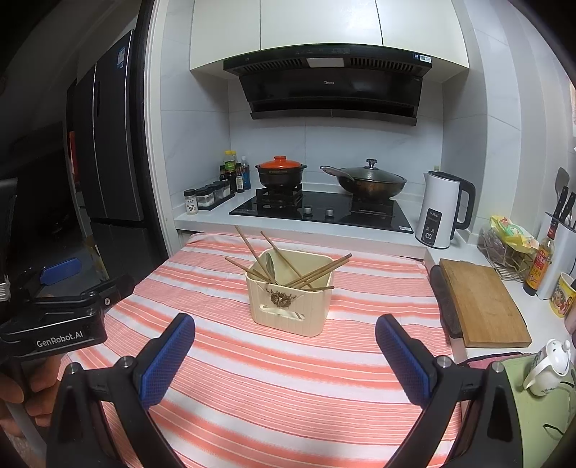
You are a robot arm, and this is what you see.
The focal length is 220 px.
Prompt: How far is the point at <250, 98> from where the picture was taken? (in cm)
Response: 96.1

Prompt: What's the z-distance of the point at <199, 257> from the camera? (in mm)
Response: 720

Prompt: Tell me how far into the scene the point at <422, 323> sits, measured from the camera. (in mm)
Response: 417

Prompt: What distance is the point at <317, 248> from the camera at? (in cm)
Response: 71.7

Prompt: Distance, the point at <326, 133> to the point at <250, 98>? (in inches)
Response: 18.1

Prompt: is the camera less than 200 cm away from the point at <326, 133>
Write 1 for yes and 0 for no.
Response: 1

